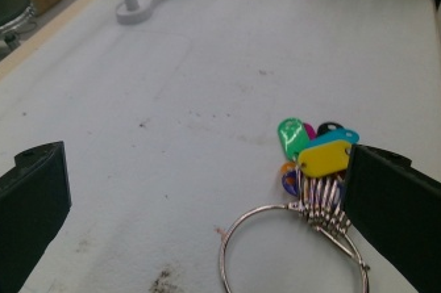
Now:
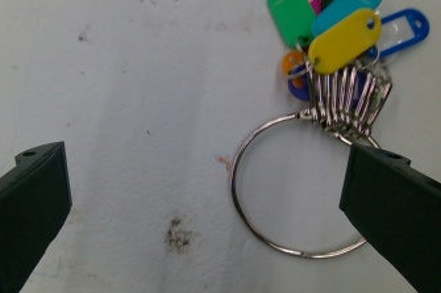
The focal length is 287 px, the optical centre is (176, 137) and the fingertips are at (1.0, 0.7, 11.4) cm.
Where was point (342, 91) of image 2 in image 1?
[325, 194]
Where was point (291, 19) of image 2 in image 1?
[292, 141]
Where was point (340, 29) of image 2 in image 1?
[323, 148]
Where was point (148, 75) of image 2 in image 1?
[179, 157]
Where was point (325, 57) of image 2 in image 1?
[311, 164]
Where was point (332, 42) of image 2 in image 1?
[316, 155]
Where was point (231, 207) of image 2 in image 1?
[217, 273]
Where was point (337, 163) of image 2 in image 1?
[319, 256]
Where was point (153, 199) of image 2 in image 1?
[152, 248]
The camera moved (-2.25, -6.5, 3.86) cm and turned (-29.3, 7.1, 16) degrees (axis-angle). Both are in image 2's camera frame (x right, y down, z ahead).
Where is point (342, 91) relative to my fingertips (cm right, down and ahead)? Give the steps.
In image 1: (325, 194)
Lens distortion: small
With the camera's turn undone = (325, 194) rotated by (29.3, -7.1, -16) degrees = (279, 6)
Parallax in y = 6 - 91 = -85 px
Pixels from centre = 6 - 137 = -131 px
Depth = (focal length × move down - pixels from centre × move ahead) / parallax = (287 × (-6.5) - (-131) × 3.86) / (-85) = (-1865.5 - (-505.66)) / (-85) = -1359.84 / (-85) = 16.0 cm
Right of the camera = (x - centre x) × depth / focal length = (342 - 176) × 16.0 / 287 = 9.3 cm
Down from the camera = (y - centre y) × depth / focal length = (91 - 137) × 16.0 / 287 = -2.6 cm
Offset = (right, down, depth) - fingertips = (9.3, -2.6, 16.0) - (1.0, 0.7, 11.4) = (8.3, -3.3, 4.6) cm
If I closed now, would that point be between the fingertips? no
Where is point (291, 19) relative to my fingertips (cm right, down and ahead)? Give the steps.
In image 1: (292, 141)
Lens distortion: small
With the camera's turn undone = (292, 141) rotated by (29.3, -7.1, -16) degrees = (241, -47)
Parallax in y = -47 - 19 = -66 px
Pixels from centre = -47 - 137 = -184 px
Depth = (focal length × move down - pixels from centre × move ahead) / parallax = (287 × (-6.5) - (-184) × 3.86) / (-66) = (-1865.5 - (-710.24)) / (-66) = -1155.26 / (-66) = 17.5 cm
Right of the camera ≈ 7.1 cm
Down from the camera ≈ -7.4 cm
Offset = (right, down, depth) - fingertips = (7.1, -7.4, 17.5) - (1.0, 0.7, 11.4) = (6.1, -8.1, 6.1) cm
If I closed now, would that point be between the fingertips? no
